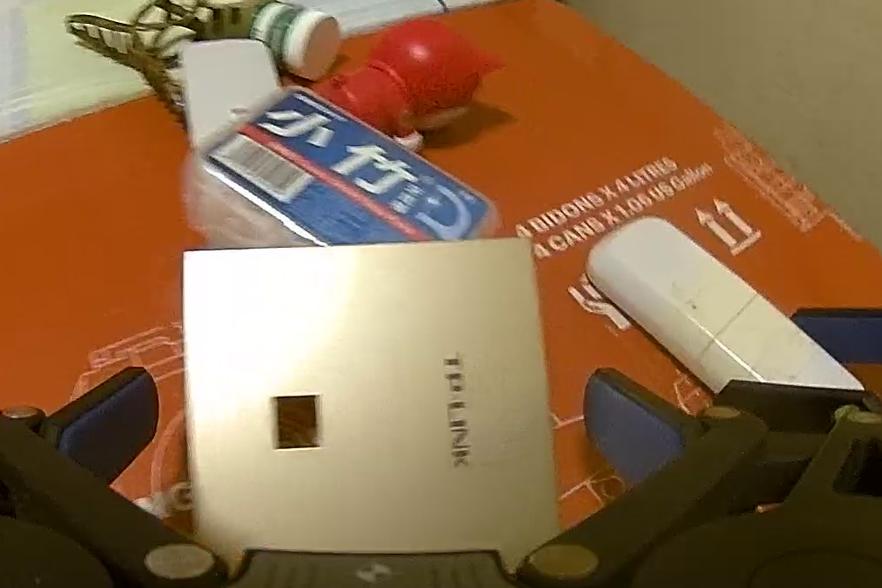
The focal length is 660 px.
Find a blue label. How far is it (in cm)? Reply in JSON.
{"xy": [356, 190], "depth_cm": 18.7}
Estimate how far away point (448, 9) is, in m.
0.352
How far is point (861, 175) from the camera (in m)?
0.637
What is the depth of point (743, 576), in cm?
5.1
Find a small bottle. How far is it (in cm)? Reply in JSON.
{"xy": [297, 30], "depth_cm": 27.8}
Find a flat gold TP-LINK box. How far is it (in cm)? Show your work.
Position in the image: (363, 402)
Endpoints: (185, 413), (548, 400)
Size in the image = sqrt((548 - 185)**2 + (413 - 400)**2) = 363 px
Real size ~ 7.8 cm
Depth = focal length * real size / size in the image = 660 * 7.8 / 363 = 14.2 cm
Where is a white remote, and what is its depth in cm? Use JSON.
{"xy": [223, 79], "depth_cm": 26.2}
